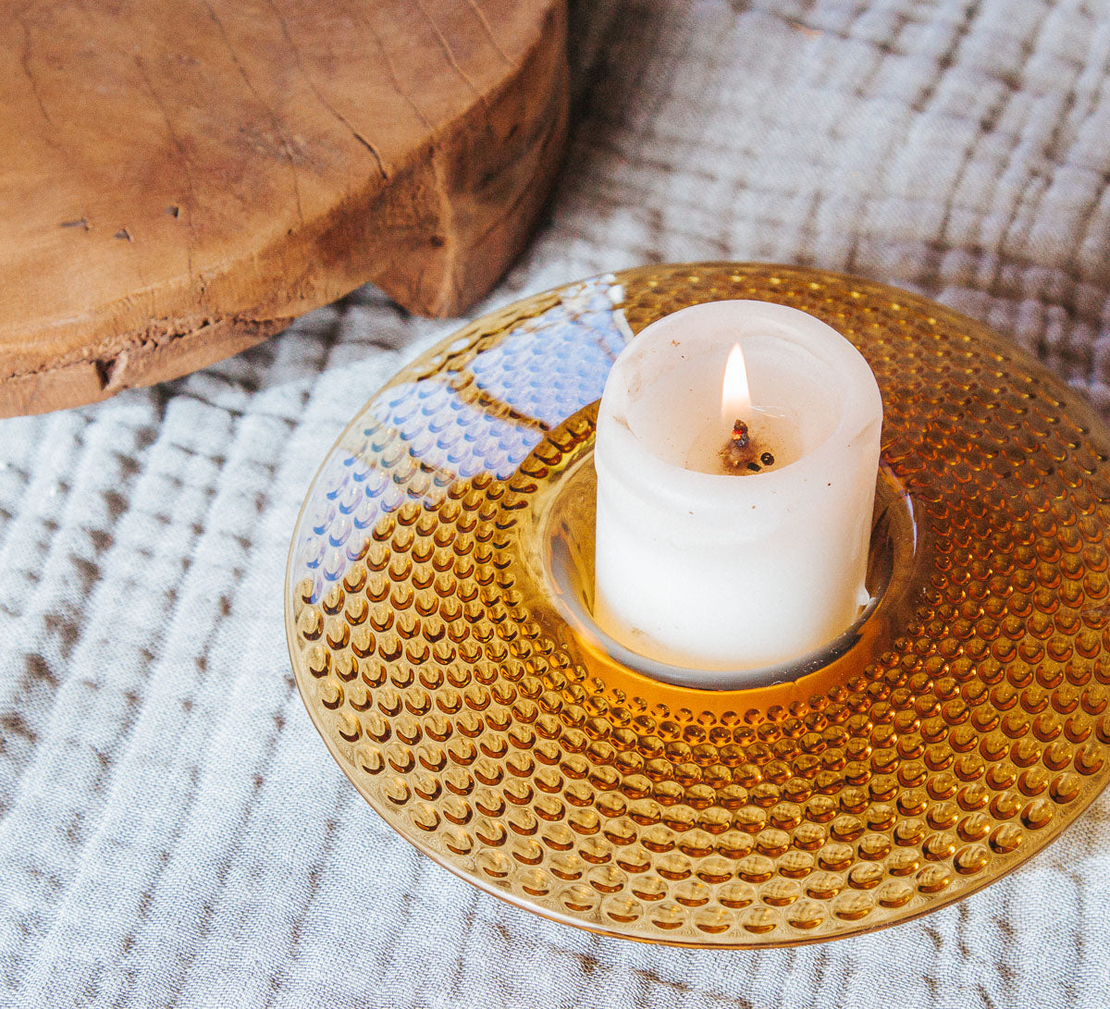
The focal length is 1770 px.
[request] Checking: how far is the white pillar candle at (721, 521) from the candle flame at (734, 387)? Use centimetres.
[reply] Roughly 3.1 cm
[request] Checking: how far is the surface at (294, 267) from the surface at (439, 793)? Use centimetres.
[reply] Roughly 14.5 cm
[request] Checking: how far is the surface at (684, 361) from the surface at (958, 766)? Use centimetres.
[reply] Roughly 8.8 cm
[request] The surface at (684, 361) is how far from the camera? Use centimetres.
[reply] Roughly 32.7 cm
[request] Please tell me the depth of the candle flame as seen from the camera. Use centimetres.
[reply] Roughly 32.1 cm
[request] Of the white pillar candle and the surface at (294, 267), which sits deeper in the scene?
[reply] The surface at (294, 267)
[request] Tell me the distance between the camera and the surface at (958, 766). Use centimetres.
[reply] Roughly 31.4 cm
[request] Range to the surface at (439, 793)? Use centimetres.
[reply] Roughly 31.8 cm
